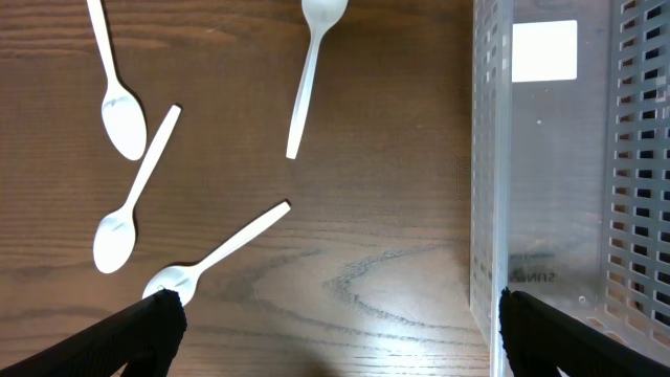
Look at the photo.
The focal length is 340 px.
[request] Trimming one side off the image so that the white handle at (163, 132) is cut out, which side goes, the right or left?
[reply] Left
[request] With the gripper at the image centre, which of its sides is less likely to bump the white handle, left or right?
[reply] Right
